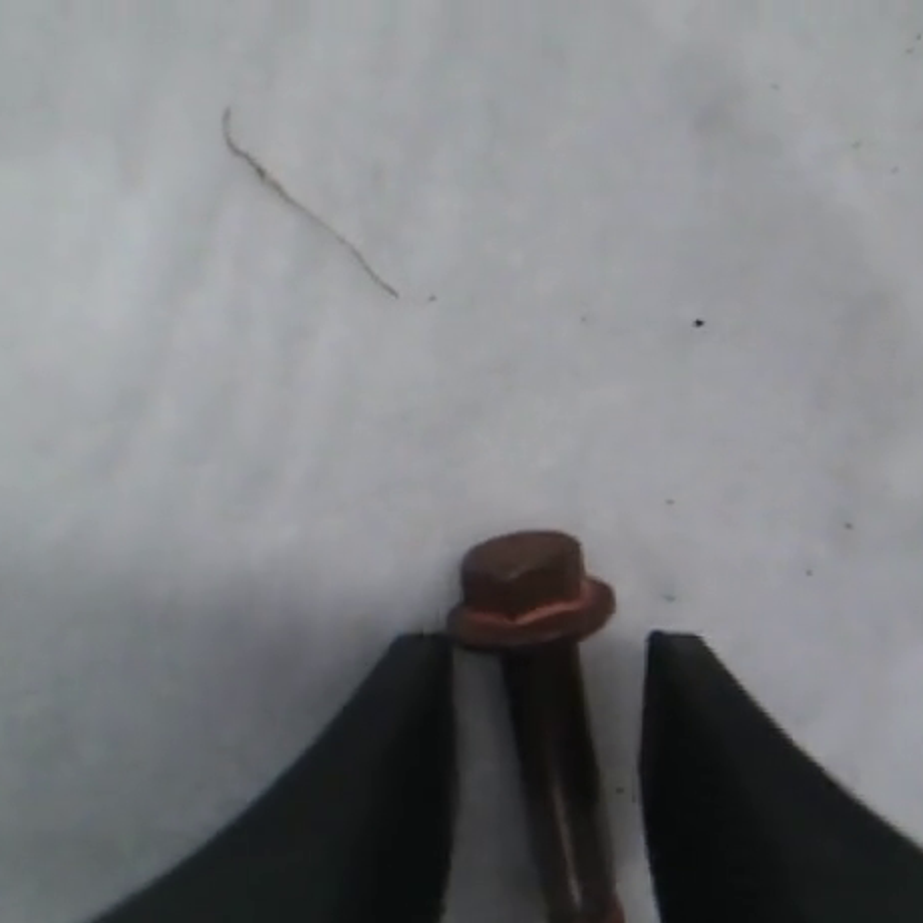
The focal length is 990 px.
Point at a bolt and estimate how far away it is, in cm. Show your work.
Pixel: (528, 606)
Edge pixels: (528, 532), (544, 899)
Span in the image = sqrt((544 - 528)**2 + (899 - 532)**2) = 367 px
Physical span ~ 4.2 cm
Depth = focal length * physical span / span in the image = 990 * 4.2 / 367 = 11.3 cm
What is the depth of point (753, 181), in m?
0.132
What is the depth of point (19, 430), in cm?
9.8
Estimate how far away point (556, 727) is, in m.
0.111
